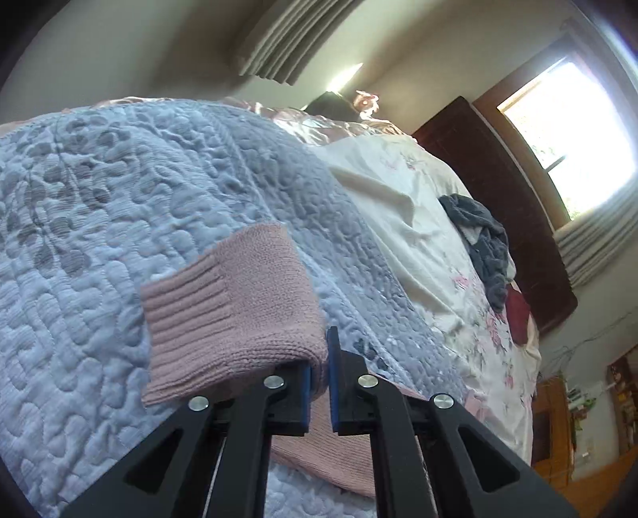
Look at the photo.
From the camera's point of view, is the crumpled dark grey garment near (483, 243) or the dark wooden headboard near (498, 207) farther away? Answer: the dark wooden headboard
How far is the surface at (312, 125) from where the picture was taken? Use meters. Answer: ~0.51 m
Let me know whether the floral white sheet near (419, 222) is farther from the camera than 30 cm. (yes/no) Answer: yes
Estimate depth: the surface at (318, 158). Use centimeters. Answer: ~39 cm
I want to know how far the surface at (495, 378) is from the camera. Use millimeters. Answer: ~605 mm
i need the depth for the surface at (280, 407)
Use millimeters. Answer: ~68 mm
